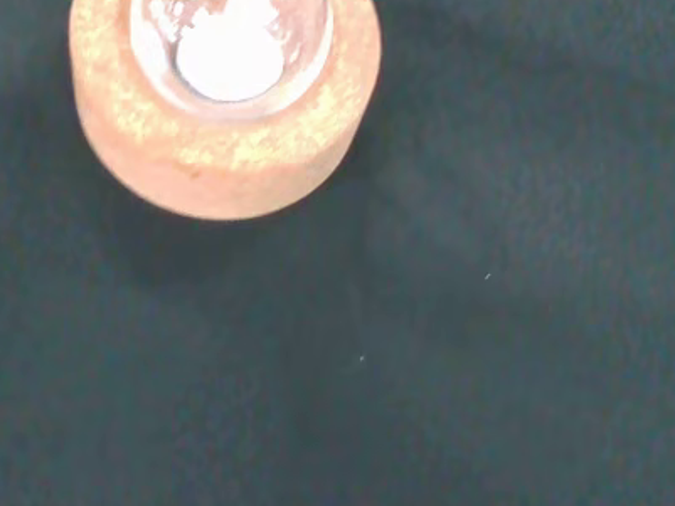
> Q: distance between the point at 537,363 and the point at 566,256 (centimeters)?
approximately 3.2 centimeters
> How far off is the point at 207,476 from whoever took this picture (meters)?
approximately 0.246 meters
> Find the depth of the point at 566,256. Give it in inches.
approximately 11.2 inches
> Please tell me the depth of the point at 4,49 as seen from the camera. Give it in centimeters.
approximately 27.4 centimeters
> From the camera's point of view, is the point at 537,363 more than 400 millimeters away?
no
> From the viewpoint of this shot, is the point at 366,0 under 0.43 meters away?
yes
